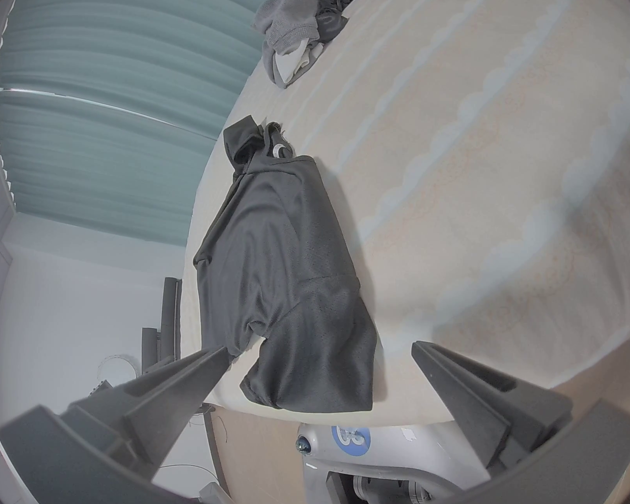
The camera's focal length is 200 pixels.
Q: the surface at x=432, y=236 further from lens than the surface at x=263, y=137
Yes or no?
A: No.
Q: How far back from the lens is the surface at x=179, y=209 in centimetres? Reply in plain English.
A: Its depth is about 193.2 centimeters.
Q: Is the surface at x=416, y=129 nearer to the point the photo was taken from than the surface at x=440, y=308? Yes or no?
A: No.
